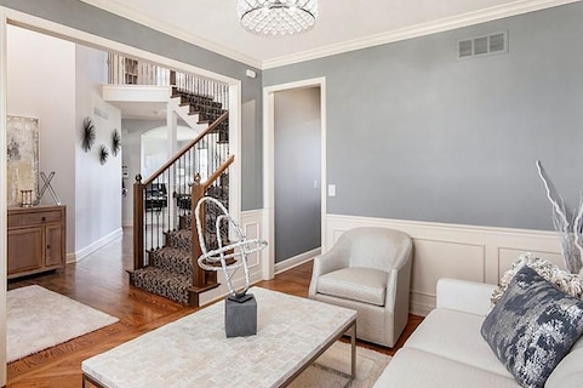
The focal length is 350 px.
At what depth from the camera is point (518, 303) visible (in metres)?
1.67

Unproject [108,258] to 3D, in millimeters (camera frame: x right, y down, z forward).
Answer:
(-2853, 997, 5443)

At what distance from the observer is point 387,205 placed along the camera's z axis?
11.8ft

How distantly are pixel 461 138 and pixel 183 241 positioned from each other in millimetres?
3324

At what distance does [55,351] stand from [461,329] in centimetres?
286

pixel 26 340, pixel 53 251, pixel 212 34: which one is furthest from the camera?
pixel 53 251

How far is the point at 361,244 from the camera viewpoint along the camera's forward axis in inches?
130

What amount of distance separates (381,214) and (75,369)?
113 inches

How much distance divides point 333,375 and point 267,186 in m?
2.50

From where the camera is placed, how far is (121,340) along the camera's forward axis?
9.44 ft

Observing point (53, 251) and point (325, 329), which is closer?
point (325, 329)

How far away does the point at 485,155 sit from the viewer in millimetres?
3094

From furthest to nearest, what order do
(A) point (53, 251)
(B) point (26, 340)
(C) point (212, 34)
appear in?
(A) point (53, 251), (C) point (212, 34), (B) point (26, 340)

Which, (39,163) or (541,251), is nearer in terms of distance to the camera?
(541,251)

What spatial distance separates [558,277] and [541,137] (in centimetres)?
153

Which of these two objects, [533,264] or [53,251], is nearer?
[533,264]

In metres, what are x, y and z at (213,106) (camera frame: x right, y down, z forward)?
(-1.48, -1.68, 6.51)

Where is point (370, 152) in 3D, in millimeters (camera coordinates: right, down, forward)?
(826, -448, 3678)

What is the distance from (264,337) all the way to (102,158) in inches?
224

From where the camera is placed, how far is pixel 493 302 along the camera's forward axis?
2.03 metres

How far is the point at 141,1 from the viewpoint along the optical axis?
2722 millimetres

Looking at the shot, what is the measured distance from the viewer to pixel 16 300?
11.9 feet

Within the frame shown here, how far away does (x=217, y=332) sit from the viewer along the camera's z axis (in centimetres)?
186
